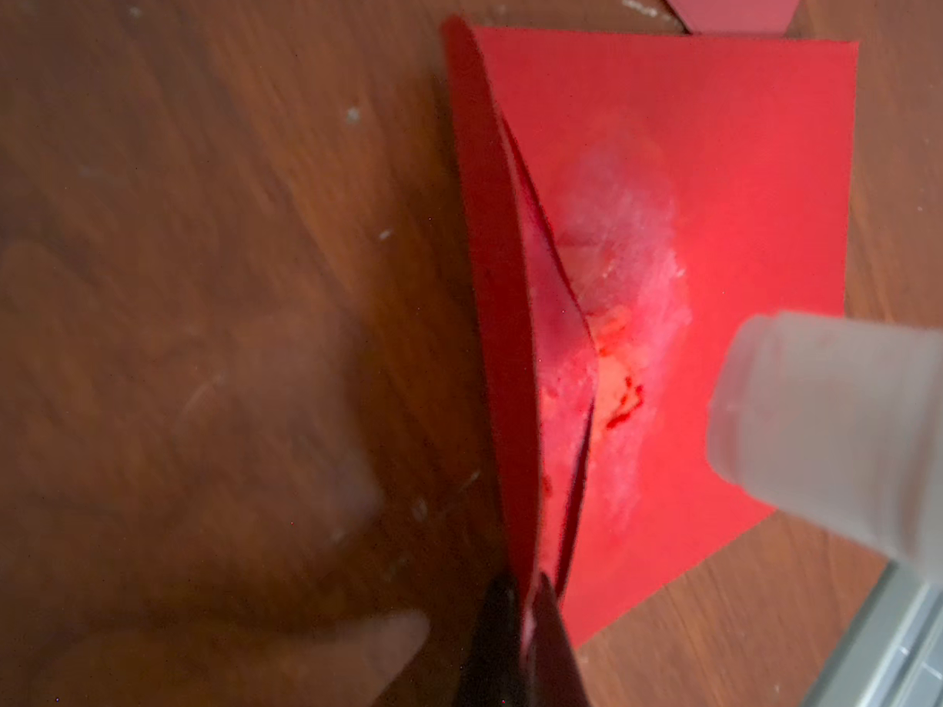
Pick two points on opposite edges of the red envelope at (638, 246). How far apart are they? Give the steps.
Actual span ≈ 10.9 cm
Endpoints: (617, 616), (650, 36)
Span in the image = √((650 − 617)² + (616 − 36)²) = 581 px
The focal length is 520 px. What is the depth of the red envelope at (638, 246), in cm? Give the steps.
Depth = focal length × actual span ÷ span in the image = 520 × 10.9 ÷ 581 = 9.8 cm
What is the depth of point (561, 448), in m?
0.093
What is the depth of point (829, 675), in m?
0.157
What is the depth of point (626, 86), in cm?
9.8
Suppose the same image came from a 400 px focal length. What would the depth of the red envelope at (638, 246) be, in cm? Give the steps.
Depth = focal length × actual span ÷ span in the image = 400 × 10.9 ÷ 581 = 7.5 cm
